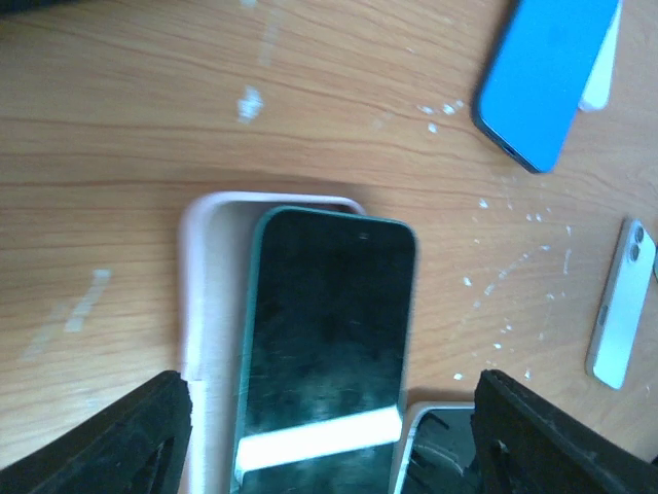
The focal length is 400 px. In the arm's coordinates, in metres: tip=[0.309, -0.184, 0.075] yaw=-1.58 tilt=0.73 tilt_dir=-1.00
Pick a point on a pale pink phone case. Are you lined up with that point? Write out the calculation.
Pale pink phone case: pixel (206, 309)
Where the gripper would land, going straight down: (245, 347)
Gap right in the picture: about -0.009 m
Gap up in the picture: about 0.012 m
Picture right, in the arm's axes = (cos(yaw), sin(yaw)) = (cos(-1.58), sin(-1.58)) = (-0.009, -1.000)
Picture up, in the arm's axes = (-sin(yaw), cos(yaw)) = (1.000, -0.009)
Move = gap right * picture right + gap up * picture up = -0.009 * (-0.009, -1.000) + 0.012 * (1.000, -0.009) = (0.012, 0.009) m
New position = tip + move = (0.309, -0.184) + (0.012, 0.009) = (0.321, -0.175) m
Length of the move = sqrt(0.012^2 + 0.009^2) = 0.015 m
Lined up (within 0.02 m)? 0.015 < 0.02, so yes
